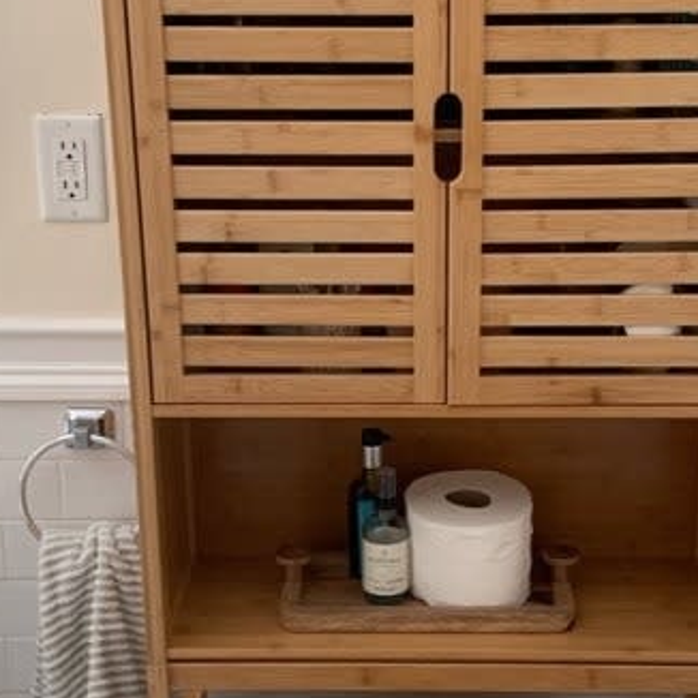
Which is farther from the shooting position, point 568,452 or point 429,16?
point 568,452

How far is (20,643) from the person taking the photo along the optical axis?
64.7 inches

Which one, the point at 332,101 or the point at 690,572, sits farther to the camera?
the point at 690,572

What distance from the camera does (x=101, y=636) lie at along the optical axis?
1519 mm

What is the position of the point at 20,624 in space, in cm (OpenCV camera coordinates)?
(-40, 34, 164)

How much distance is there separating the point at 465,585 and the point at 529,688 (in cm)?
12

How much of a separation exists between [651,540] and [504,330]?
17.6 inches

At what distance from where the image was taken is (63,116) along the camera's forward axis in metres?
1.48

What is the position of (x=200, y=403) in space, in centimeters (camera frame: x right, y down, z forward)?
(-14, 5, 125)

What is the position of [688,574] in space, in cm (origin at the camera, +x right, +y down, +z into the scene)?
(38, 26, 150)

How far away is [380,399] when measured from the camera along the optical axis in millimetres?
1238

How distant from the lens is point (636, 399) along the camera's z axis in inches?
48.2

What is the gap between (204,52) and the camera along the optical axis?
1.17m

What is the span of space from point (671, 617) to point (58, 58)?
888mm

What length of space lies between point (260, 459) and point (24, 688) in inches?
17.0

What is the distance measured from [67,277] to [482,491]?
20.9 inches

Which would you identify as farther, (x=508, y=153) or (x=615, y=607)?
(x=615, y=607)

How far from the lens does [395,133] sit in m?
1.17

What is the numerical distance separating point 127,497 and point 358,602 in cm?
34

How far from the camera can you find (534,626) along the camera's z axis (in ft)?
4.36

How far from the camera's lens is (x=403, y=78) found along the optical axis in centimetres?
116
